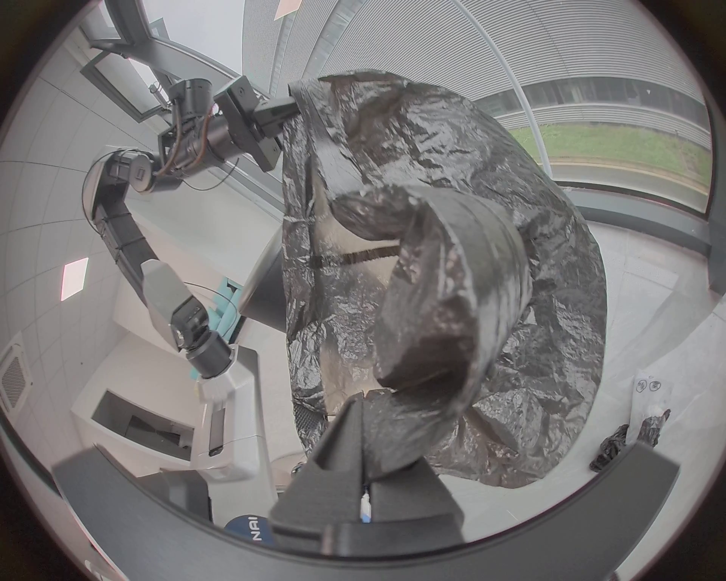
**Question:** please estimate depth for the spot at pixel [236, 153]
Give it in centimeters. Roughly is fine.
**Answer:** 16

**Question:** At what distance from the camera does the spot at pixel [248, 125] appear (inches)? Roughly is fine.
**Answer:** 5

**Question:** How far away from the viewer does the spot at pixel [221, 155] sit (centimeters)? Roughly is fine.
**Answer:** 16

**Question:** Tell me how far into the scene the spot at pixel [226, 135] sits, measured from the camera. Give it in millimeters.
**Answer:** 144

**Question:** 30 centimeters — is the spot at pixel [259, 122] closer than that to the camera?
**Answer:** Yes.

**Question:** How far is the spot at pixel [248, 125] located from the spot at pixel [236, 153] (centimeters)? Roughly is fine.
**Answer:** 4

